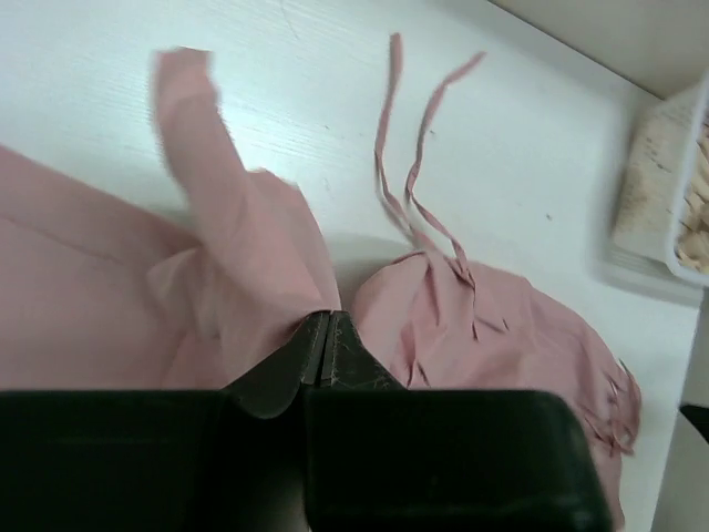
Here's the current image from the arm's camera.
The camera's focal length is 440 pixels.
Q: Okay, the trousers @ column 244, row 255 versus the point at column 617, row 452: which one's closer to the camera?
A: The trousers @ column 244, row 255.
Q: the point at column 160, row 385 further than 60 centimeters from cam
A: No.
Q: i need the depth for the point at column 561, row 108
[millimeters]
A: 554 millimeters.
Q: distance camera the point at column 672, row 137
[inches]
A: 21.2 inches.
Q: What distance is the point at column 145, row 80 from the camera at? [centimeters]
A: 36.8 centimeters.
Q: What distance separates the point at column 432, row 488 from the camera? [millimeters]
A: 30 millimeters.
